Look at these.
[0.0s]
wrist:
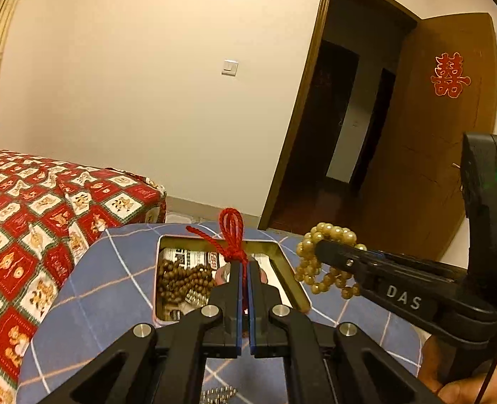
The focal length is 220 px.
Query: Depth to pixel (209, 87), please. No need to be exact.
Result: about 1.2 metres
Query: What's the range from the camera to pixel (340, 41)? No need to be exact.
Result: about 2.3 metres
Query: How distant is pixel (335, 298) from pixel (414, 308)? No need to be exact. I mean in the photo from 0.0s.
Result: about 0.3 metres
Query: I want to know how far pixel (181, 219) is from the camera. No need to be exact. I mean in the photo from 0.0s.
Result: about 1.5 metres
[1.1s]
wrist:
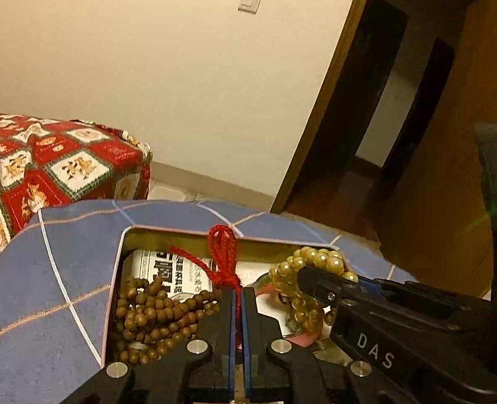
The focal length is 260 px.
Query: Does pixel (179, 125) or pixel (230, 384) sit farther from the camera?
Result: pixel (179, 125)
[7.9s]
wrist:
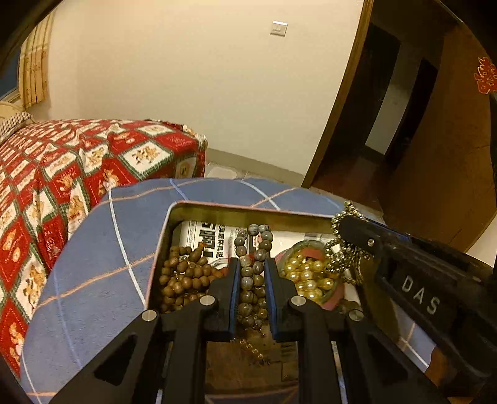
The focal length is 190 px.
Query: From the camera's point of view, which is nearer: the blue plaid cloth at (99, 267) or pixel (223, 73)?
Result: the blue plaid cloth at (99, 267)
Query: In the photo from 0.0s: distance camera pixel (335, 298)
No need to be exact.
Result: about 0.3 metres
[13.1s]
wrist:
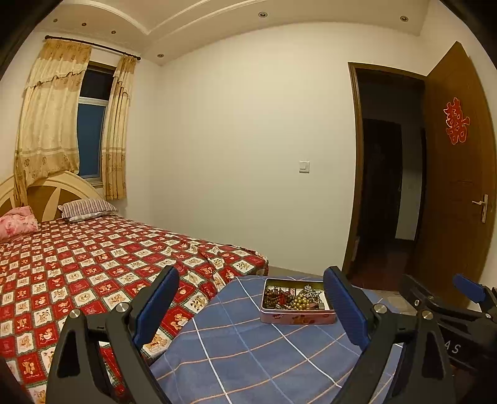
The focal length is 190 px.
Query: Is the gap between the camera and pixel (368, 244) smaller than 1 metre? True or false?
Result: false
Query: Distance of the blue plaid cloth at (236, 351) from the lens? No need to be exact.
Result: about 0.3 metres
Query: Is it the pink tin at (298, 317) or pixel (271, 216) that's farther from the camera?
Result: pixel (271, 216)
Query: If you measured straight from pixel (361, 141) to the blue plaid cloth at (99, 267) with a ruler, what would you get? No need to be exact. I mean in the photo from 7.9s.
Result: about 3.2 metres
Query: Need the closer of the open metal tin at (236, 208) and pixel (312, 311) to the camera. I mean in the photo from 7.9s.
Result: pixel (312, 311)
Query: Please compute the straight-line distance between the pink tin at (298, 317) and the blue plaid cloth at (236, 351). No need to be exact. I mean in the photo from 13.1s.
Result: about 0.2 metres
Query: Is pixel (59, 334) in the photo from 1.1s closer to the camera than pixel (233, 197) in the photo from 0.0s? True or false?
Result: true
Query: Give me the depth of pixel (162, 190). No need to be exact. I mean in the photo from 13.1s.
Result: about 2.3 metres
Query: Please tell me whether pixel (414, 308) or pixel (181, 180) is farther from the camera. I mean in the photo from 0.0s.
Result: pixel (181, 180)
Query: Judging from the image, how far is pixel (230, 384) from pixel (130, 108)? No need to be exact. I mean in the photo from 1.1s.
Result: about 1.4 metres
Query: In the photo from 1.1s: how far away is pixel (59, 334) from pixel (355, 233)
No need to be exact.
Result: about 1.8 metres
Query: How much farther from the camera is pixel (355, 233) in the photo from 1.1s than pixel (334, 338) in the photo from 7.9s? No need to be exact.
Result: 1.6 metres
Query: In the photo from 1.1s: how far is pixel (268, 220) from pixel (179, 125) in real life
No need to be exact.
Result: about 1.1 metres
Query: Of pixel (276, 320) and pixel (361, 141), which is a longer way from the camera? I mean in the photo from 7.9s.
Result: pixel (361, 141)
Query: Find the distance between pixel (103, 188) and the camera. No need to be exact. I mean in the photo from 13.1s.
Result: about 1.7 metres
